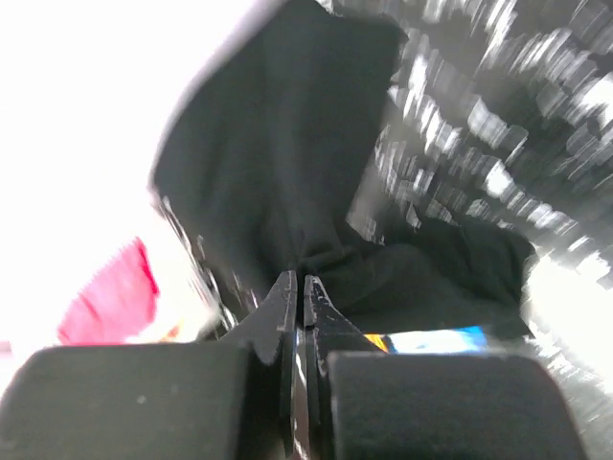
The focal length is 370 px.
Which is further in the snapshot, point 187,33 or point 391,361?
point 187,33

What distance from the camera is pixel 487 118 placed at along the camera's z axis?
1.330 ft

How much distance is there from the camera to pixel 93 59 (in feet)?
1.291

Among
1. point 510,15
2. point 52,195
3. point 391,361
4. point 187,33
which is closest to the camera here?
point 391,361

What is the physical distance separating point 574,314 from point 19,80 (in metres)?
0.591

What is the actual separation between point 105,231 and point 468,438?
654mm

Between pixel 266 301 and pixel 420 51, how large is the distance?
43.4 centimetres

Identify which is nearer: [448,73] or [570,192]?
[570,192]

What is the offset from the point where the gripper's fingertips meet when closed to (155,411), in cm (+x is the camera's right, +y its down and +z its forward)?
(-1.2, -0.3, -11.5)

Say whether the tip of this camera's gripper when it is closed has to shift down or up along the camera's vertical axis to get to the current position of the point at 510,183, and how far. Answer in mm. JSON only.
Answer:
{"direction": "up", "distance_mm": 72}

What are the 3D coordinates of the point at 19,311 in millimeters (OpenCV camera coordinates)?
(-476, 129, 610)

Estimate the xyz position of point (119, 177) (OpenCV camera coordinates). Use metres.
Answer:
(-0.276, -0.081, 0.542)

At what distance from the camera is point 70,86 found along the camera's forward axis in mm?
400

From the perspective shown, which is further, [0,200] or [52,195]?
[52,195]

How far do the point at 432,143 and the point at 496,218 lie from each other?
110 mm

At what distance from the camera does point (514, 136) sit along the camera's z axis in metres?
0.392

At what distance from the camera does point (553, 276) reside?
0.369 meters

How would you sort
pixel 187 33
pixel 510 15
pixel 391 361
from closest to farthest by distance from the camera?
pixel 391 361 → pixel 510 15 → pixel 187 33

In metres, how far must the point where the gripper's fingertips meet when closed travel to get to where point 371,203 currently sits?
0.323

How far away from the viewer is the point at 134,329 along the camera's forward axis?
1.677 feet

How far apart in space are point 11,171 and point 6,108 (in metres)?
0.086

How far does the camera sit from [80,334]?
569mm

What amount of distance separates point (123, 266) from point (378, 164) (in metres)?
0.397

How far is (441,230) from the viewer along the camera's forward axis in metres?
0.417

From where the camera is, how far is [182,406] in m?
0.039

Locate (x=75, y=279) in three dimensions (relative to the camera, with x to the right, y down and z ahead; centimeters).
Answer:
(-37.6, 7.4, 59.7)

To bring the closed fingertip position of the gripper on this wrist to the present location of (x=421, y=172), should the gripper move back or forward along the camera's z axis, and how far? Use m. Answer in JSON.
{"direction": "forward", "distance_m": 0.284}
